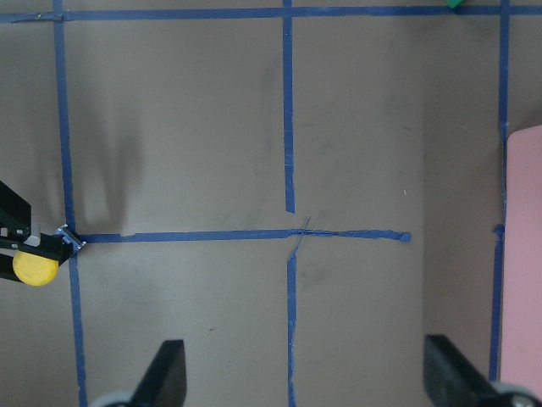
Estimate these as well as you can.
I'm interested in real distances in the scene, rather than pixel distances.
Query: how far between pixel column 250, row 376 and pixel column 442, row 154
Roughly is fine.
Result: 330 mm
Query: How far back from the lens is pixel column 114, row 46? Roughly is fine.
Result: 410 mm
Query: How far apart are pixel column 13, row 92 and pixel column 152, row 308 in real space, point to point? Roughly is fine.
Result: 274 mm
